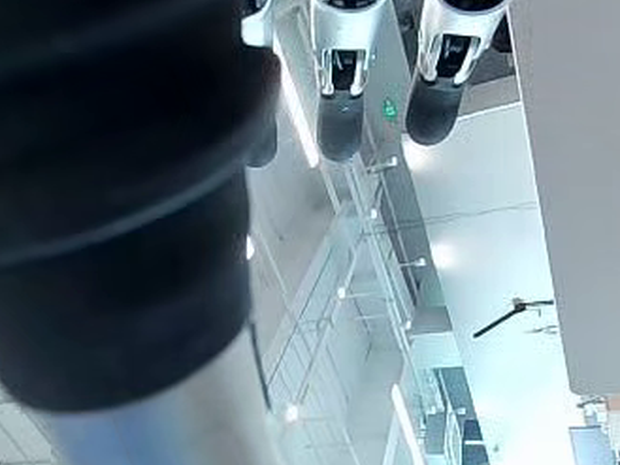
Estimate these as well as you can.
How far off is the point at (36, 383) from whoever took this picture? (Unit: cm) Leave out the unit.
4.6

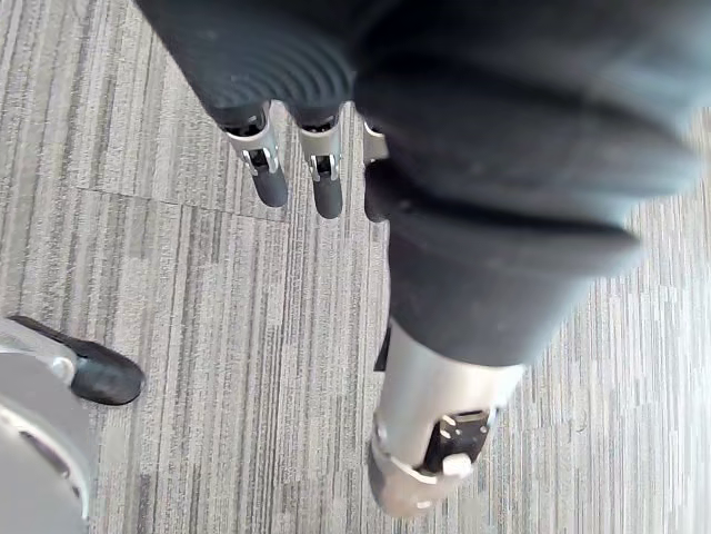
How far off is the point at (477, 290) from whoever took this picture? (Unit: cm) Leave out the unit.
5.9

